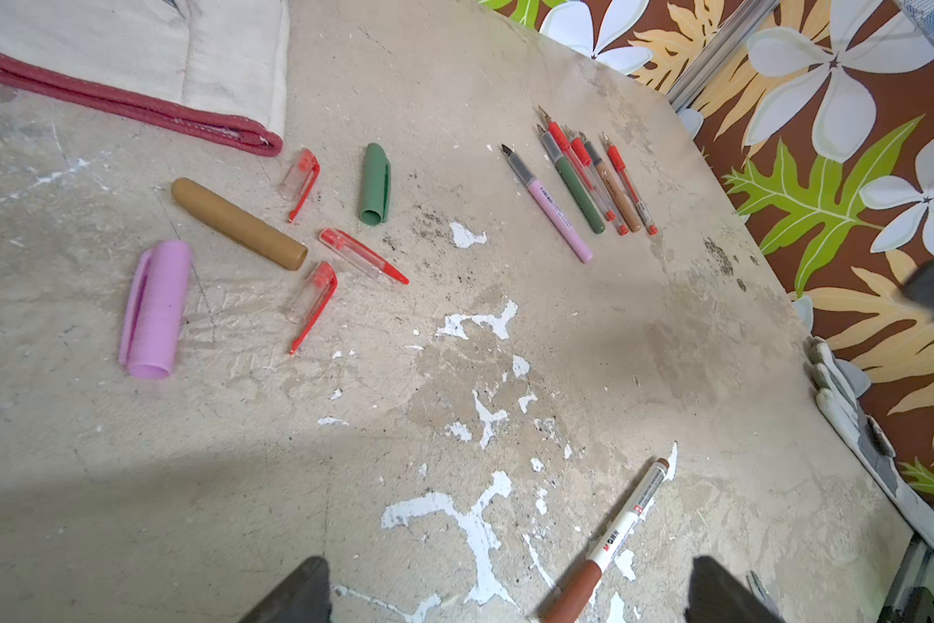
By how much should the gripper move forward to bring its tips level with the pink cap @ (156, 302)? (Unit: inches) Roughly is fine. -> 4 in.
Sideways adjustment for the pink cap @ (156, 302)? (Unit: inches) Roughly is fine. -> Left by 6 in.
